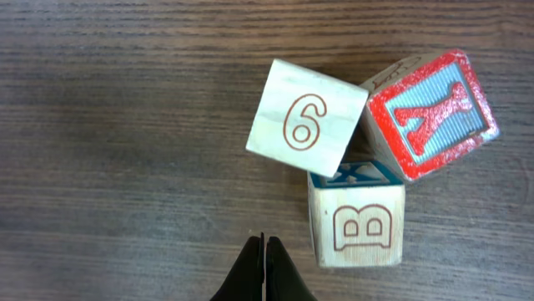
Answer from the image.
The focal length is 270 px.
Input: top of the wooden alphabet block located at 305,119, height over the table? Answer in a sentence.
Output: The top of the wooden alphabet block located at 305,119 is 30mm above the table.
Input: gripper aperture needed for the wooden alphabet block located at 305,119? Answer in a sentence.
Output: The wooden alphabet block located at 305,119 is approximately 30mm in width.
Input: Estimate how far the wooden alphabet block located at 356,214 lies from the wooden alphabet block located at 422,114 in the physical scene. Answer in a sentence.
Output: Going straight from the wooden alphabet block located at 422,114 to the wooden alphabet block located at 356,214 covers 37mm.
